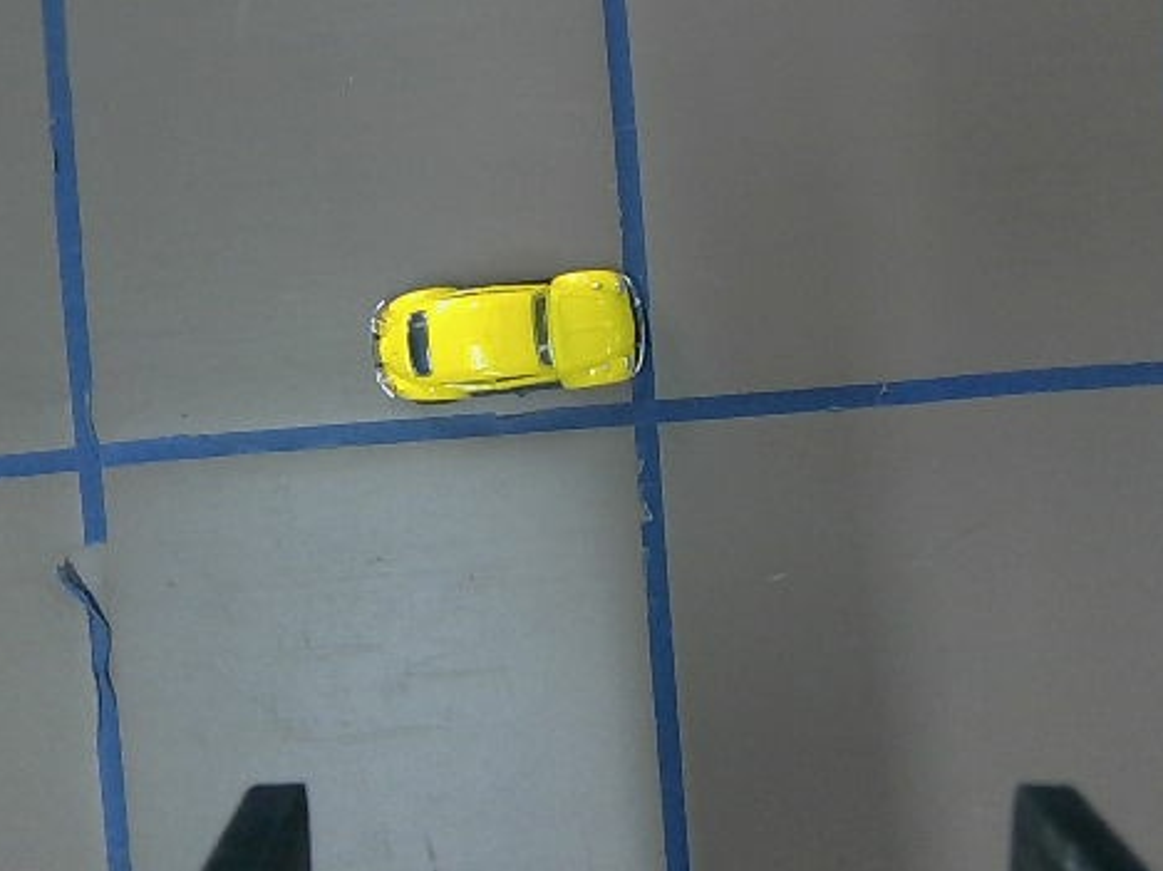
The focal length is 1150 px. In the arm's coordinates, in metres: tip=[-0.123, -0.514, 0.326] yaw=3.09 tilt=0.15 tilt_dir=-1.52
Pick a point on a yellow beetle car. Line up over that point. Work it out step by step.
Yellow beetle car: at (447, 343)
Spot straight below the gripper: (612, 562)
Offset right in the picture ~ -0.064 m
Offset up in the picture ~ 0.091 m
Picture right, in the arm's axes = (cos(yaw), sin(yaw)) = (cos(3.09), sin(3.09)) = (-0.999, 0.052)
Picture up, in the arm's axes = (-sin(yaw), cos(yaw)) = (-0.052, -0.999)
Move = offset right * picture right + offset up * picture up = -0.064 * (-0.999, 0.052) + 0.091 * (-0.052, -0.999) = (0.059, -0.094) m
Target = tip + move = (-0.123, -0.514) + (0.059, -0.094) = (-0.064, -0.608) m
Distance to move = sqrt(0.059**2 + (-0.094)**2) = 0.111 m
Lined up before moving (within 0.02 m)? 0.111 >= 0.02, so no
